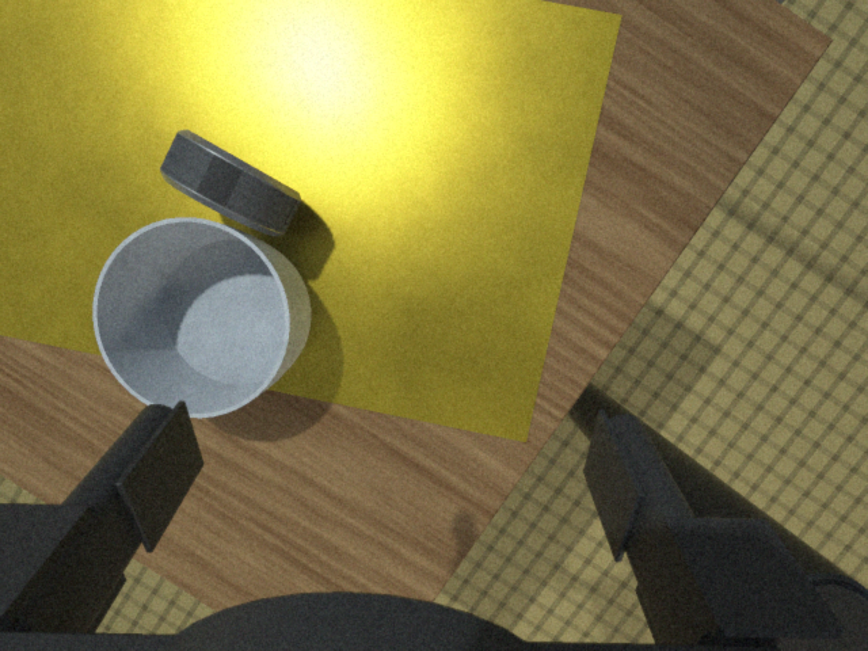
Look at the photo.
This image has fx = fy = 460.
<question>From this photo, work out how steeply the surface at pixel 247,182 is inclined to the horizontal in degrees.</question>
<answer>approximately 35°</answer>
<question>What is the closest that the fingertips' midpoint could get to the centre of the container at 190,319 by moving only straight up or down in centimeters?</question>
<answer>approximately 16 cm</answer>
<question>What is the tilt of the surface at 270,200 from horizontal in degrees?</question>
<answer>approximately 59°</answer>
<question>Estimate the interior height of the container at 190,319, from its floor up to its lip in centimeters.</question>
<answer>approximately 6 cm</answer>
